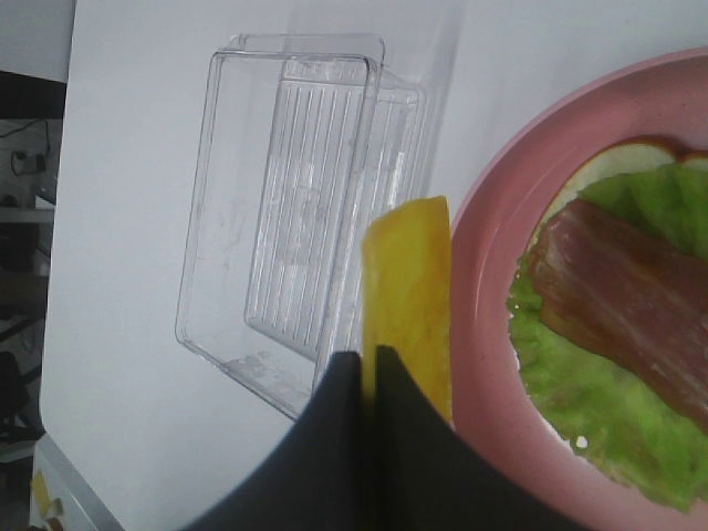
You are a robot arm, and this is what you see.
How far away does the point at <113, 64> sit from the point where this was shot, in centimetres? 52.4 cm
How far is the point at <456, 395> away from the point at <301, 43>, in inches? 7.6 in
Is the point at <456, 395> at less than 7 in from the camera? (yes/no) no
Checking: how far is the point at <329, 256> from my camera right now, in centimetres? 34.0 cm
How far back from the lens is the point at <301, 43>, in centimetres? 29.2 cm
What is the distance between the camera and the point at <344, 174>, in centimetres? 33.1 cm
